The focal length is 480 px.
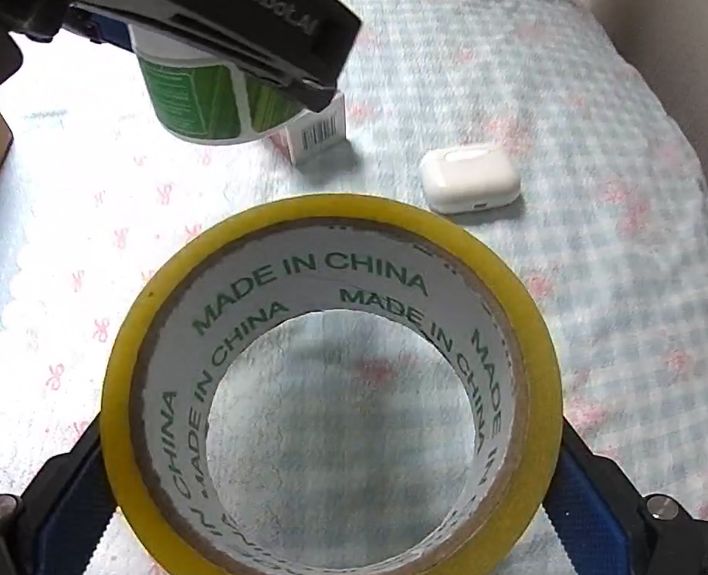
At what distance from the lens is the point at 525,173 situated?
0.287 meters

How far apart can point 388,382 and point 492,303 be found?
132 mm

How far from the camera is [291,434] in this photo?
21.4 cm

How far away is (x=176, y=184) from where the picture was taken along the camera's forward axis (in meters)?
0.283

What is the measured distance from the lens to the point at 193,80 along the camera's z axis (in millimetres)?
135

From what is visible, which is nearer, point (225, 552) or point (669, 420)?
point (225, 552)

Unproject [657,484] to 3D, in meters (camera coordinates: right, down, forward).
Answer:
(0.160, 0.104, 0.196)

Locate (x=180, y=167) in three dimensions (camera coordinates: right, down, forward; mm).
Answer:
(-114, -78, 290)

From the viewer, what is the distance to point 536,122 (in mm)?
309

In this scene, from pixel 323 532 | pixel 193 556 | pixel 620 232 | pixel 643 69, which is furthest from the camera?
pixel 643 69

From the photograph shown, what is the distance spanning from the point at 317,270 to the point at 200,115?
77 mm

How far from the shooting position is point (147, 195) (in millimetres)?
279

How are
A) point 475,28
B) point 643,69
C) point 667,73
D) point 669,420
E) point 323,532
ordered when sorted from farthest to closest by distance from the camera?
point 643,69, point 667,73, point 475,28, point 669,420, point 323,532

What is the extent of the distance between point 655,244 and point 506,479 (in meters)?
0.255

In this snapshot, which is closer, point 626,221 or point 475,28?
point 626,221

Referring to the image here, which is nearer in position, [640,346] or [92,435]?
[92,435]

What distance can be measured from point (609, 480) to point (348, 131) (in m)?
0.268

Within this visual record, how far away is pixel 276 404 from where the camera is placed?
8.72 inches

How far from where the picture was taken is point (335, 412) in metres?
0.220

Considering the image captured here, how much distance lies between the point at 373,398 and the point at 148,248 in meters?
0.156

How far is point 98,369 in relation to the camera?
0.737 ft

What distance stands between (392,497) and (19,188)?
32.4 cm

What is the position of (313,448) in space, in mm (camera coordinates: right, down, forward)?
(-18, 75, 211)
